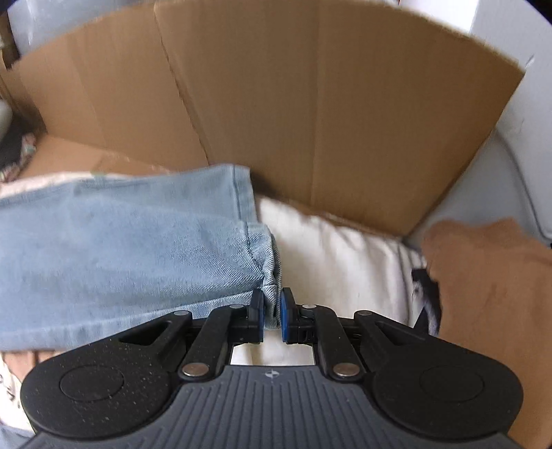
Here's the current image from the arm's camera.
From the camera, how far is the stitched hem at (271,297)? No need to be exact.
About 14cm
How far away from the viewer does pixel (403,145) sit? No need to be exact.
About 18cm
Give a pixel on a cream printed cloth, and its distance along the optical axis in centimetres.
(328,249), 21cm
